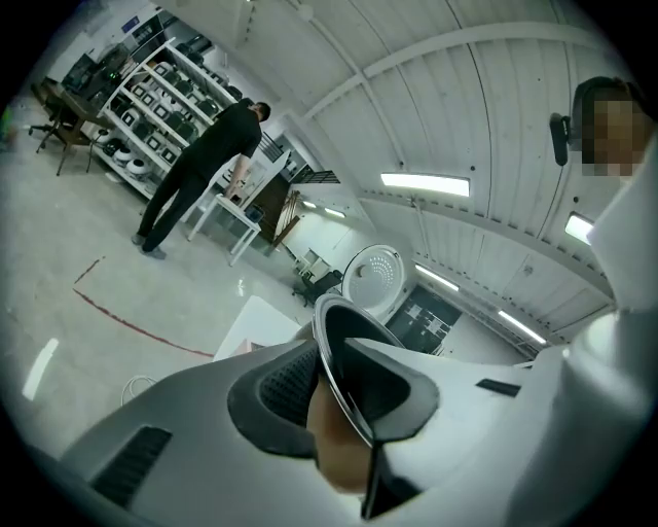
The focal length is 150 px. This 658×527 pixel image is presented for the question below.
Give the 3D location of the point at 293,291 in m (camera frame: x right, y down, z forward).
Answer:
(-0.805, 0.635, 3.330)

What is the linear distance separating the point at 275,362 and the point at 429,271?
3.887 meters

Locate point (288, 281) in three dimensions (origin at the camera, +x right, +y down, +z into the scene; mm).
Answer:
(-989, 440, 3589)

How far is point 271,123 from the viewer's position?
6.583ft

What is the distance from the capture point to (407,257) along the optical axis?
388.6 centimetres

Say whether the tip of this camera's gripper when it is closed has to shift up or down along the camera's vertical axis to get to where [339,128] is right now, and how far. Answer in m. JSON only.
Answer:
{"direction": "up", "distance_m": 2.316}

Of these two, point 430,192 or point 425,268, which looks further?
point 425,268

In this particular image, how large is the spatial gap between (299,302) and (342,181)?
272.7cm

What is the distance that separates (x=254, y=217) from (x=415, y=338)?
508.3 centimetres

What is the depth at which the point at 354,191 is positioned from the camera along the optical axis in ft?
10.938

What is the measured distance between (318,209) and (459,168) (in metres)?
4.105

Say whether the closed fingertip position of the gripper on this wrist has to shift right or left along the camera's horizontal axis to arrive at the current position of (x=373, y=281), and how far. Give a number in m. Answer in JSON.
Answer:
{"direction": "right", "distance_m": 0.145}

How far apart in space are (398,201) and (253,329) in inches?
117.13

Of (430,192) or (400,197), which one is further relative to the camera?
(400,197)

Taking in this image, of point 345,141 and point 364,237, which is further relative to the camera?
point 364,237

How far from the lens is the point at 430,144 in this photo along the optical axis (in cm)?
136.4

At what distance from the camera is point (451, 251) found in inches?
105.91

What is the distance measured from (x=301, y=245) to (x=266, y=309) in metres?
4.162

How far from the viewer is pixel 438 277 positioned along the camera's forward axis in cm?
303.1

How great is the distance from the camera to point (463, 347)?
3.170 meters

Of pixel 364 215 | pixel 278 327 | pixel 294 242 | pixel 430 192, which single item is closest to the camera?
pixel 278 327

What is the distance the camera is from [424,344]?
150.57 inches

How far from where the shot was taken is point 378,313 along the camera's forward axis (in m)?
0.560

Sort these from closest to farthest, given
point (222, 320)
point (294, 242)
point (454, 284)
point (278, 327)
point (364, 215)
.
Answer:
1. point (278, 327)
2. point (222, 320)
3. point (454, 284)
4. point (364, 215)
5. point (294, 242)

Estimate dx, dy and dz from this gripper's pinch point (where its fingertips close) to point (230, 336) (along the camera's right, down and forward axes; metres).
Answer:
(-0.244, 0.120, 0.202)

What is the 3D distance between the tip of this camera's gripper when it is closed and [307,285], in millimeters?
3333

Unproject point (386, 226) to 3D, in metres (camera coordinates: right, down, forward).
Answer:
(1.489, -0.961, 3.951)
